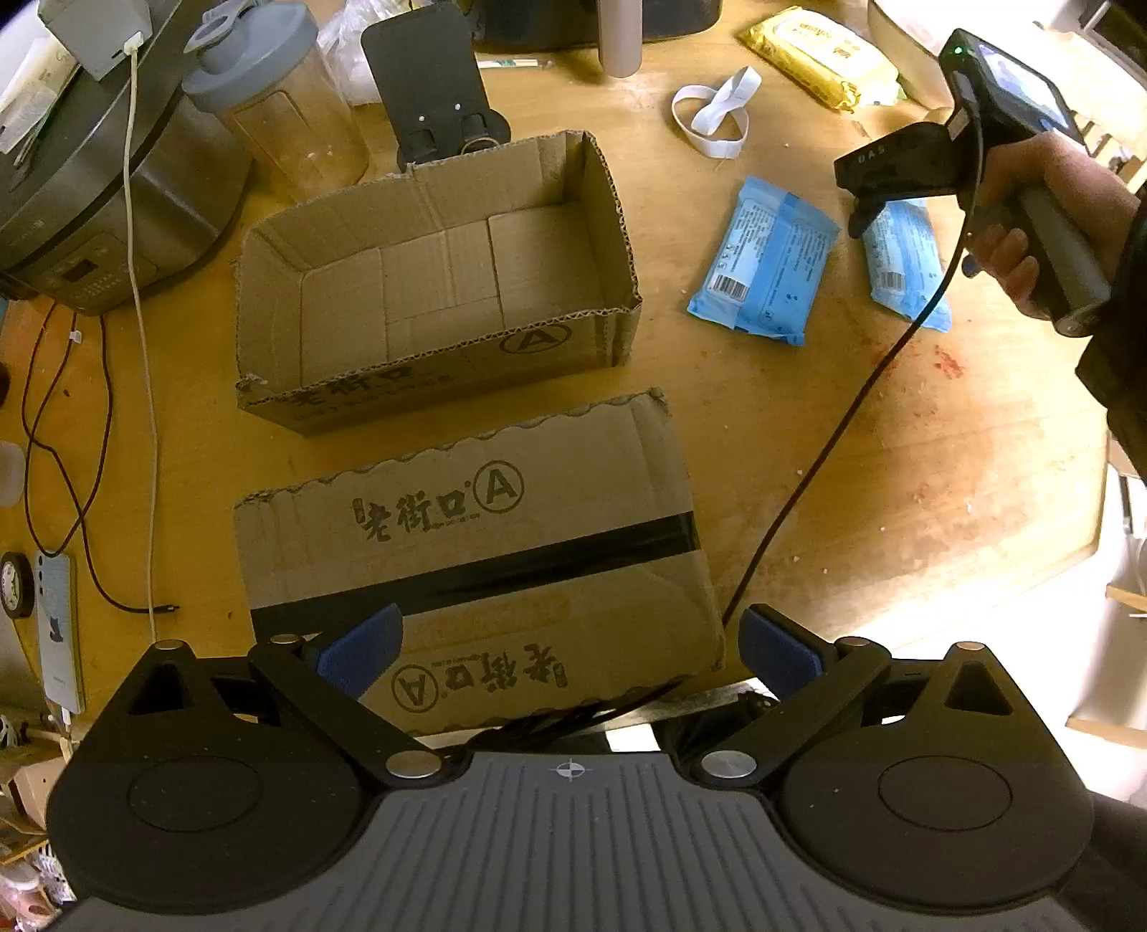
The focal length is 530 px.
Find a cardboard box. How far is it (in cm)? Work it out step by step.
Position in the image: (539, 558)
Edges: (443, 447), (514, 717)
Size in pixels = √((514 - 443)² + (717 - 447)²) = 279 px
Physical size ≈ 12.7 cm
Depth = focal length · physical size / size in pixels = 530 · 12.7 / 279 = 24.1 cm
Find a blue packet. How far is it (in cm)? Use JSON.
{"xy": [762, 279], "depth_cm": 31.2}
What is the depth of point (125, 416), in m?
0.340
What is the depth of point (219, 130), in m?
0.268
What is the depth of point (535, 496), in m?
0.232
